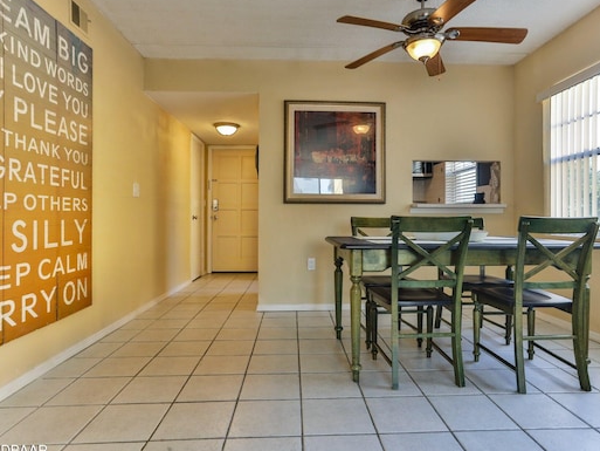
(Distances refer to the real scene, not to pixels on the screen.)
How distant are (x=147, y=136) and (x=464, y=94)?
318 cm

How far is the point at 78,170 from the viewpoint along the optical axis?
7.77 feet

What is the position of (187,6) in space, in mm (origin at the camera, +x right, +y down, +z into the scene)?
(-803, -1588, 2544)

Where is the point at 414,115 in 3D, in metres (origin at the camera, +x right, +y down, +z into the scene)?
(1.16, -1.10, 3.32)

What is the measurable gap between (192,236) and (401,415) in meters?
4.07

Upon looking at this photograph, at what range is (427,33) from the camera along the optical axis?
2.05m

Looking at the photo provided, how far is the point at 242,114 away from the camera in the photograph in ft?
12.8

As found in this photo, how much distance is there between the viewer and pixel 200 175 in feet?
17.4

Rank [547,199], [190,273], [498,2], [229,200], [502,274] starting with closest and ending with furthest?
[498,2], [547,199], [502,274], [190,273], [229,200]

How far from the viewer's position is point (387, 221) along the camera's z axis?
284cm

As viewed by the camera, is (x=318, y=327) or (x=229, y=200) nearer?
(x=318, y=327)

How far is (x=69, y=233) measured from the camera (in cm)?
227

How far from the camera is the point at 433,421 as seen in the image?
1436 millimetres

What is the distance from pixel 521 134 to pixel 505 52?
0.78m

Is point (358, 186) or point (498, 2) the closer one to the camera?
point (498, 2)

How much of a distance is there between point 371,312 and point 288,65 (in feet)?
8.10

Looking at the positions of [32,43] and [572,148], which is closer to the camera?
[32,43]

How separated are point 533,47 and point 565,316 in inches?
93.6

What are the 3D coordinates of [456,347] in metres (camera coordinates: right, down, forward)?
(0.83, 0.64, 1.74)

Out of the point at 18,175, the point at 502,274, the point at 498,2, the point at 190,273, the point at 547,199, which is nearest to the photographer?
the point at 18,175

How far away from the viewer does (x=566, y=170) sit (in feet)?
8.66

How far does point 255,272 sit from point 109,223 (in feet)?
10.4

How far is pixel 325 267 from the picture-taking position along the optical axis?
11.0 feet
